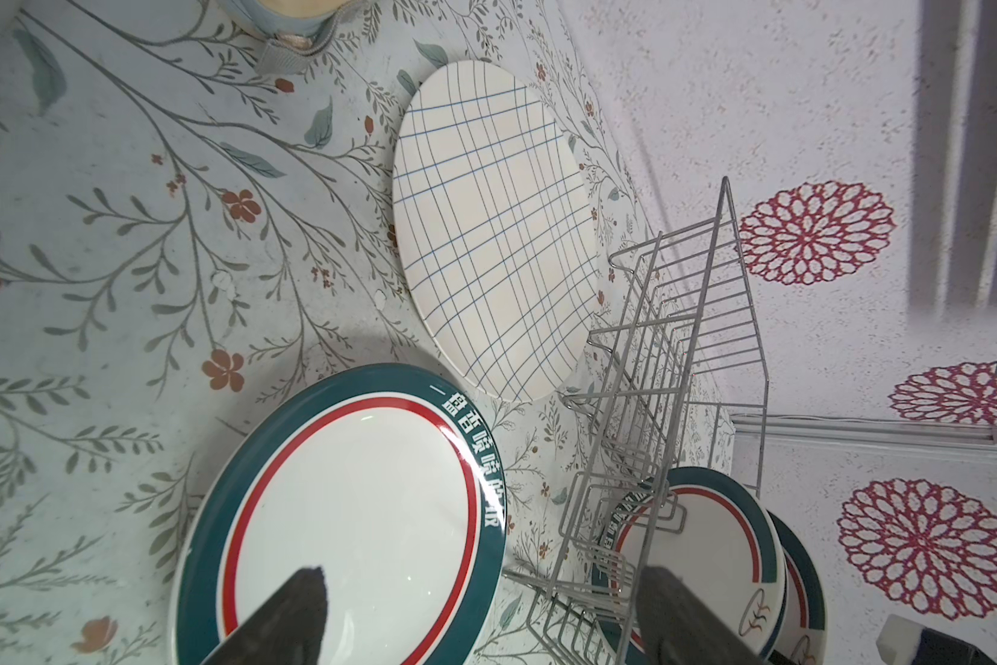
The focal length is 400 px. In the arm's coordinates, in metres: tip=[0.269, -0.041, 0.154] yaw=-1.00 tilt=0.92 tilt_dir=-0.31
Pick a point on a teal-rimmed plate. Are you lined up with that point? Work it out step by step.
Teal-rimmed plate: pixel (344, 540)
Going straight down, the gripper lands at: (478, 593)
Gap right in the picture ≈ 0.044 m (measured in the arm's xy plane; from this camera angle, the point appears left of the landing spot)
Gap up in the picture ≈ -0.034 m (measured in the arm's xy plane; from this camera angle, the point appears above the landing spot)
Picture right, in the arm's axes = (cos(yaw), sin(yaw)) = (cos(-1.00), sin(-1.00)) = (0.540, -0.841)
Picture up, in the arm's axes = (-sin(yaw), cos(yaw)) = (0.841, 0.540)
Move = gap right · picture right + gap up · picture up = 0.044 · (0.540, -0.841) + (-0.034) · (0.841, 0.540) = (-0.005, -0.055) m
Target = tip + move = (0.269, -0.041) + (-0.005, -0.055) = (0.264, -0.096) m
Distance to move = √((-0.005)² + (-0.055)²) = 0.055 m
Lined up (within 0.02 m)? 0.055 ≥ 0.02, so no
